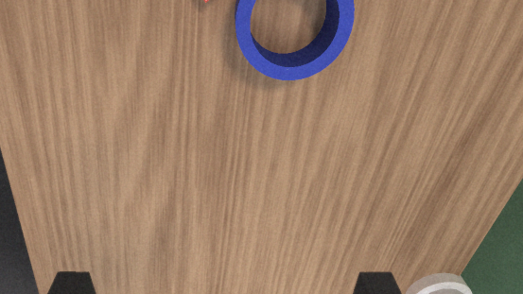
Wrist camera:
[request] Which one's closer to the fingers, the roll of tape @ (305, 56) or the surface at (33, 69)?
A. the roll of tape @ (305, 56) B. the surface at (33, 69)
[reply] A
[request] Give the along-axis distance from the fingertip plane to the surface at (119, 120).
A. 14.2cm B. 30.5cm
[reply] B
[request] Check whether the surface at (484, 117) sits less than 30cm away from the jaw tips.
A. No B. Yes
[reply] A
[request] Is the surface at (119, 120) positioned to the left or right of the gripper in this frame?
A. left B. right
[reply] A
